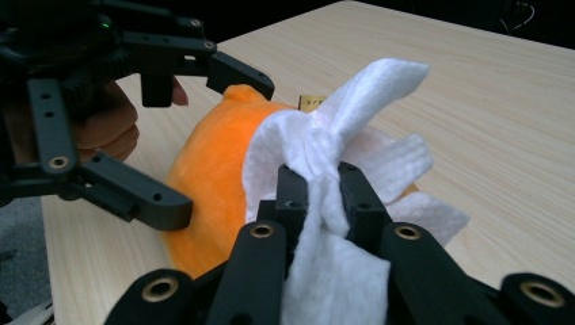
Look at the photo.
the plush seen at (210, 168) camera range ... 5 inches.
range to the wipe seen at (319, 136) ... 4 inches.
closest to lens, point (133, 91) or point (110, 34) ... Point (110, 34).
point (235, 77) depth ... 7 inches.
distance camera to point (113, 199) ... 4 inches.
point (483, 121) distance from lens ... 11 inches.
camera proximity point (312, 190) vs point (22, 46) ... Point (312, 190).
